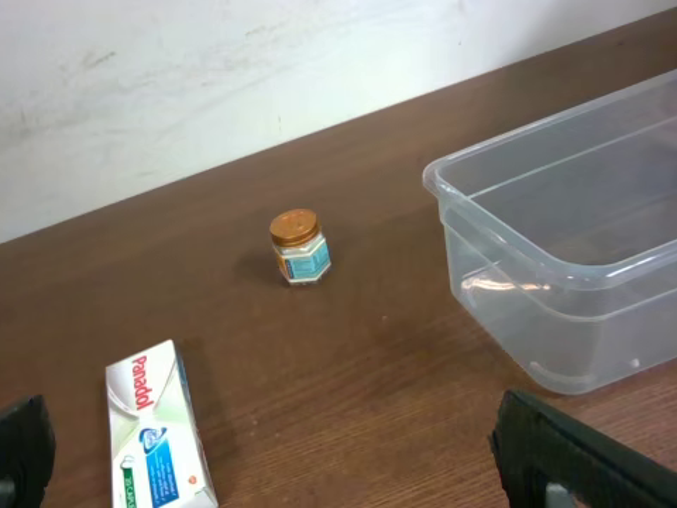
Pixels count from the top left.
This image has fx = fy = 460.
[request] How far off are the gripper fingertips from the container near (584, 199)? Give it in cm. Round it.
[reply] 33 centimetres
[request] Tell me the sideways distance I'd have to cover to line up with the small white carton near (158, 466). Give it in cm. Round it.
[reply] 6 centimetres to the left
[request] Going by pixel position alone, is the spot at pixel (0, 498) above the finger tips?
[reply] no
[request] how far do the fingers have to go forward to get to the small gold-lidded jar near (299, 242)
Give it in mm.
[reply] 258 millimetres
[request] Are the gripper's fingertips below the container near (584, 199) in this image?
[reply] yes
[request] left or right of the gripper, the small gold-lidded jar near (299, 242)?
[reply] right
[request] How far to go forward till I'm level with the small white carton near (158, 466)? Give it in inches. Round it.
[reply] 4 inches
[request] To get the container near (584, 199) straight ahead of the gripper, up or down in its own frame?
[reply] down
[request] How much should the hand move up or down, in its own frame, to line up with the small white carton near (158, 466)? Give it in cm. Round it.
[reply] 14 centimetres down
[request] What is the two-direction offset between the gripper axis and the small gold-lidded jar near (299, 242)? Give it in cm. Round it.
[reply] 2 centimetres to the right, then 8 centimetres down
